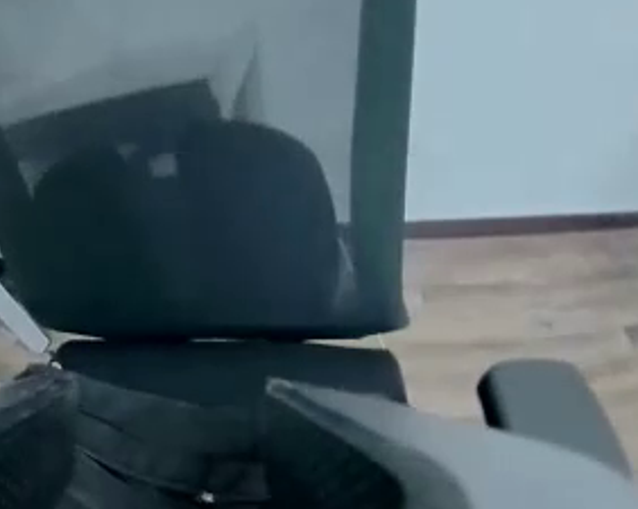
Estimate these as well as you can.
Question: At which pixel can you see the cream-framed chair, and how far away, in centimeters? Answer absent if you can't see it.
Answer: absent

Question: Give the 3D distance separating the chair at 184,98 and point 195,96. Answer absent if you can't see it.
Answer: 1.0 cm

